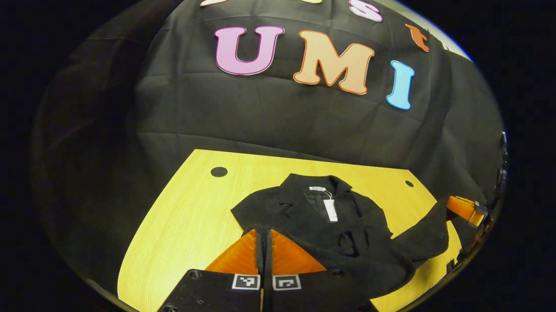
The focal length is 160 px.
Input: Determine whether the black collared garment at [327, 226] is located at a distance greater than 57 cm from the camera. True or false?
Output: false
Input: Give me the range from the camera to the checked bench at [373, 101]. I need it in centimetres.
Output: I don't see the checked bench anywhere in the frame.
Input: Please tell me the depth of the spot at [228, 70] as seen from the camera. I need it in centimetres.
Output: About 56.1 cm.
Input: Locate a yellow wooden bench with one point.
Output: [186, 216]
